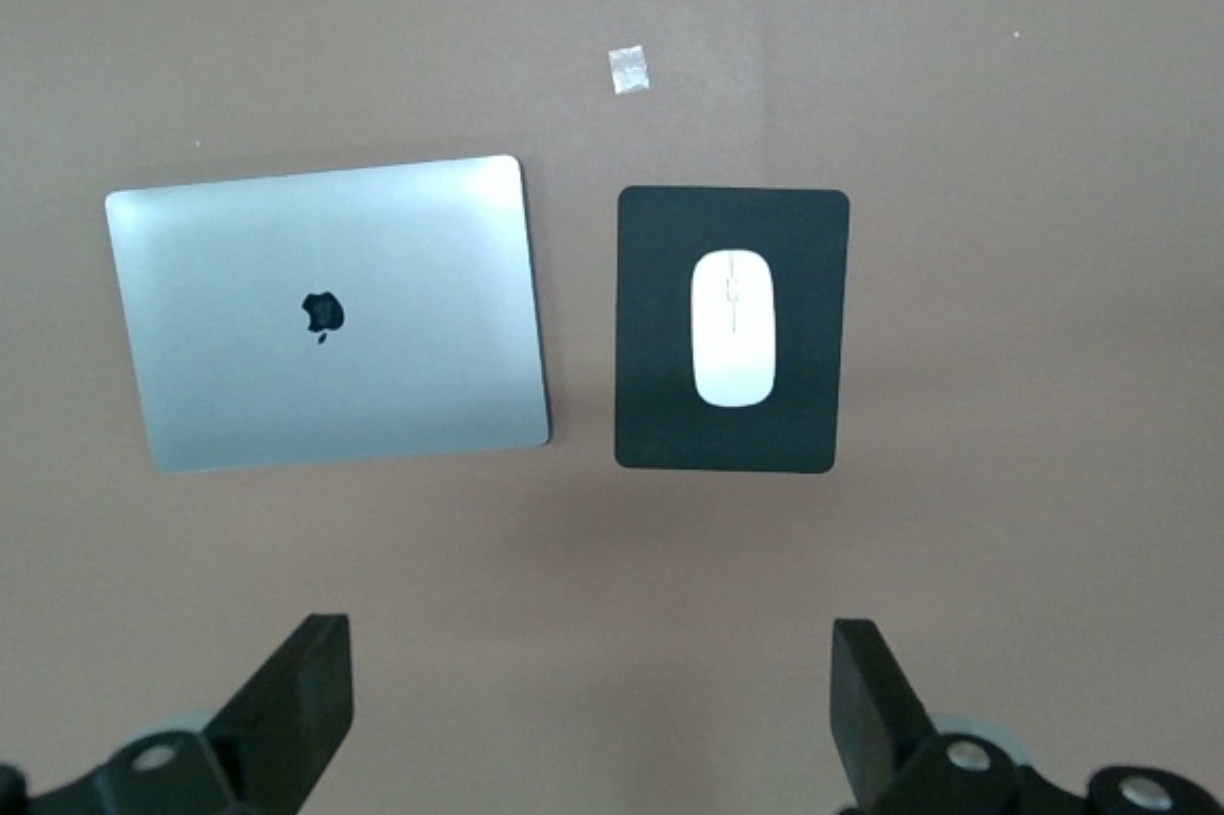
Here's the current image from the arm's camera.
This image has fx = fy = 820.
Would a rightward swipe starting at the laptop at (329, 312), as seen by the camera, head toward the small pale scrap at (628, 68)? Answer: yes
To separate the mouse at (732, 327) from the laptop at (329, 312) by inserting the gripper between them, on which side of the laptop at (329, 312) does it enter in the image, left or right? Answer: right
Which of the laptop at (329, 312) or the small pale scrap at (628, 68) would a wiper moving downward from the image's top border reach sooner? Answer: the small pale scrap
